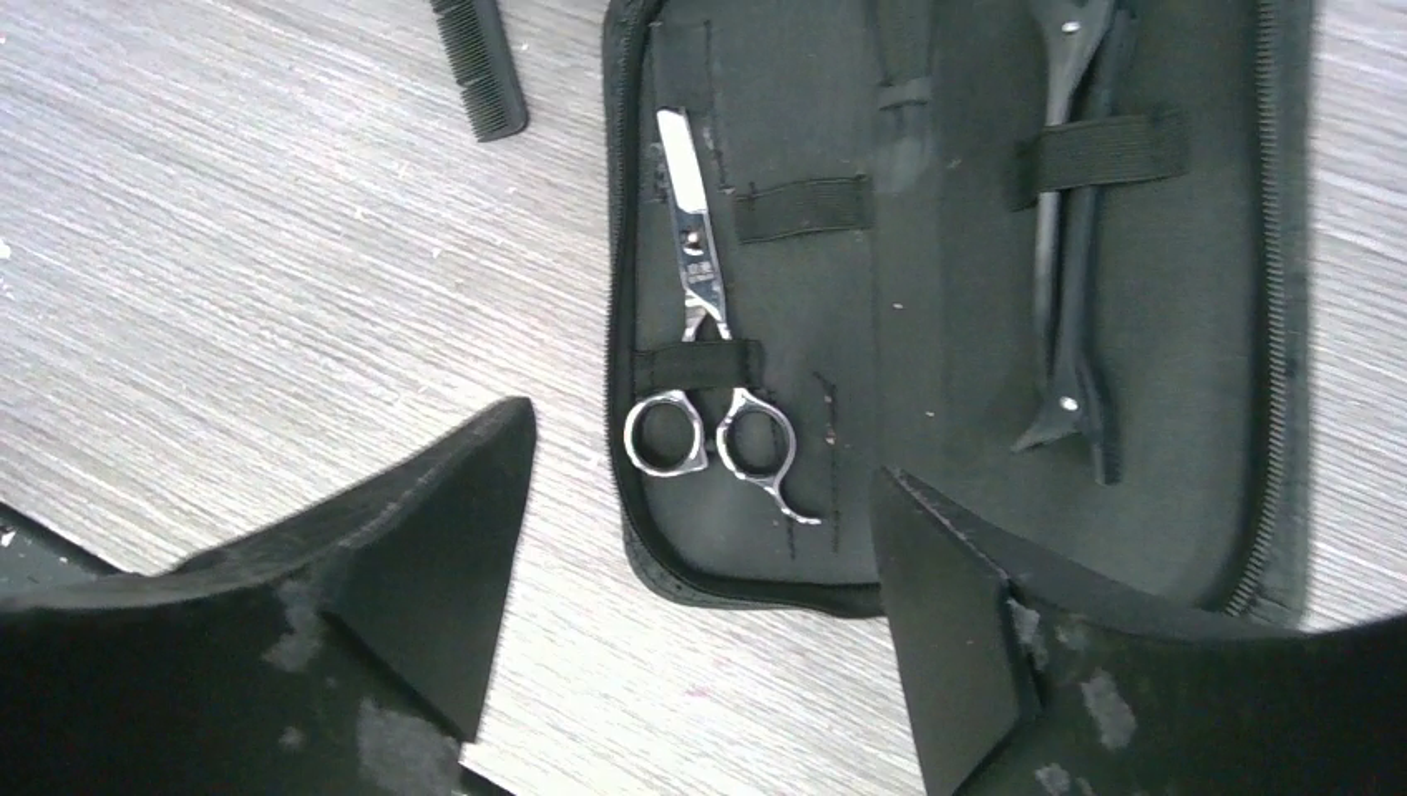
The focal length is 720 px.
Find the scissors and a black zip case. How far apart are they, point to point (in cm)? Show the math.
Scissors: pixel (701, 277), depth ≈ 22.8 cm
Black zip case: pixel (886, 145), depth ≈ 22.2 cm
Gap in the image plane ≈ 7.0 cm
Depth gap = 22.8 - 22.2 = 0.6 cm
Straight-line distance = √(gap in the image plane² + depth gap²) = √(7.0² + 0.6²) = 7.0 cm
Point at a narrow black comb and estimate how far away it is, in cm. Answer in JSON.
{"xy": [500, 123], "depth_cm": 24.9}
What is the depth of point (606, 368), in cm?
23.3
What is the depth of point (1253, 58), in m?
0.164
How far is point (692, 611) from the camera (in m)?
0.249
